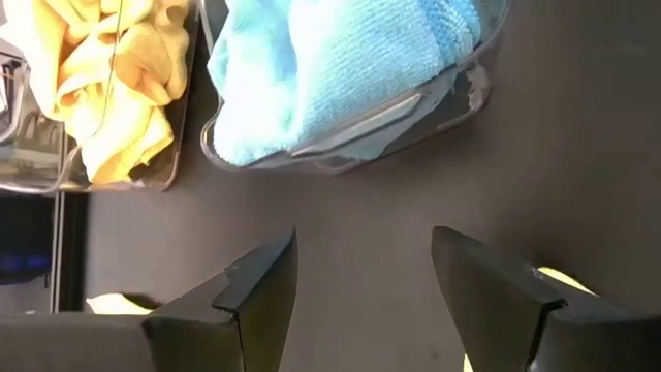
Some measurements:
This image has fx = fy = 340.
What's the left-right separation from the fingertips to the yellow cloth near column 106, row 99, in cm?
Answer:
left by 22.4 centimeters
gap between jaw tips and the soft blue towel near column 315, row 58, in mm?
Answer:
around 76 millimeters
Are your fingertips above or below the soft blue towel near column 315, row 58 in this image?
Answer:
below
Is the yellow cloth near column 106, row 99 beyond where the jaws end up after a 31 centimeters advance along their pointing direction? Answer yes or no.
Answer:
no
